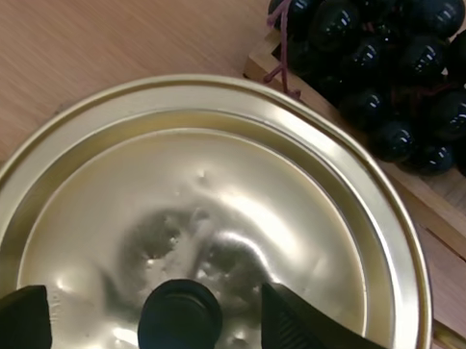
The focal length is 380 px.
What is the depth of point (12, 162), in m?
0.136
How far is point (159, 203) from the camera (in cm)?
13.7
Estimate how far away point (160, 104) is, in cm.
13.5
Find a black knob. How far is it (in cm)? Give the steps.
Pixel: (179, 328)
Opposite edges: (141, 310), (215, 343)
Span in pixels = √((215 − 141)² + (343 − 310)²) = 81 px
Physical span ≈ 2.4 cm
Depth = focal length × physical span / span in pixels = 380 × 2.4 / 81 = 11.3 cm
